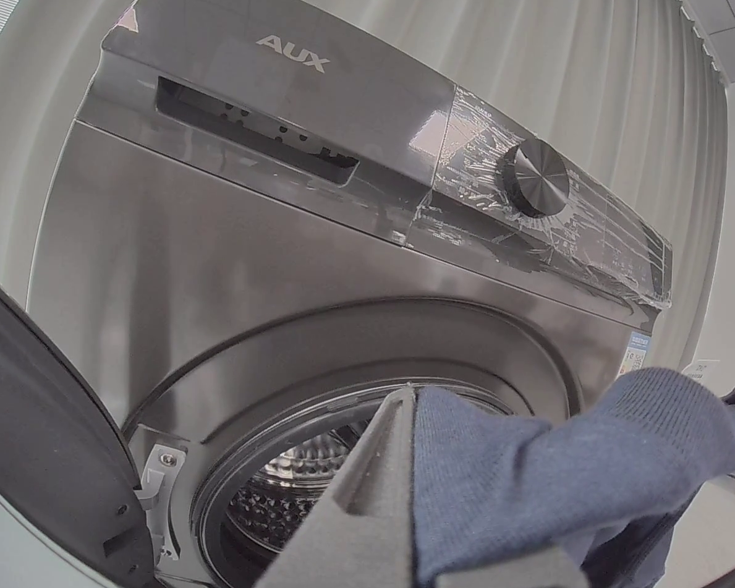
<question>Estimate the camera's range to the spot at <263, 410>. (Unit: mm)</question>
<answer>212 millimeters</answer>
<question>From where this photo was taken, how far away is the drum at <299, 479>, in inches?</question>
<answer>20.8 inches</answer>
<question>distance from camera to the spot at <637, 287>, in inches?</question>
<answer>10.6 inches</answer>
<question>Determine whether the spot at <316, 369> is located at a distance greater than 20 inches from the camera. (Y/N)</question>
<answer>N</answer>
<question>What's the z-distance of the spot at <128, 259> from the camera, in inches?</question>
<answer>6.3 inches</answer>
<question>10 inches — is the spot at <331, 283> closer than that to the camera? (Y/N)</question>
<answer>Y</answer>
